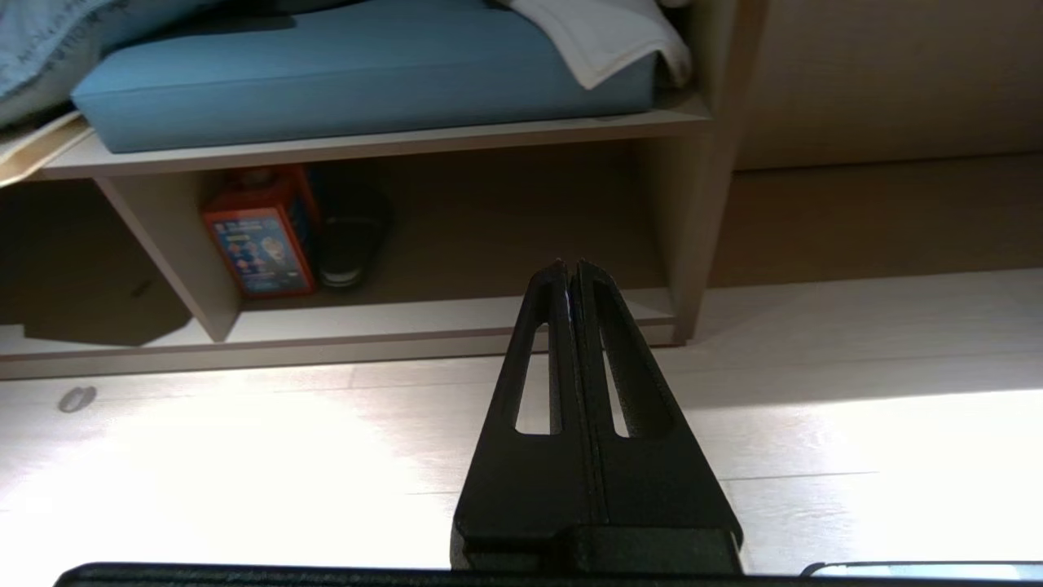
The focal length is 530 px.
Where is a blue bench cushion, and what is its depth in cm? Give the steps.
Pixel: (378, 66)
Opposite edges: (76, 89), (556, 52)
Apparent span = √((556 - 76)² + (89 - 52)²) = 481 px
True span ≈ 59.0 cm
Distance from the camera = focal length · true span / apparent span = 530 · 59.0 / 481 = 65.0 cm
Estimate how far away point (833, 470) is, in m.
0.772
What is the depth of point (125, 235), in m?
1.173
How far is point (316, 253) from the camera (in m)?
0.975
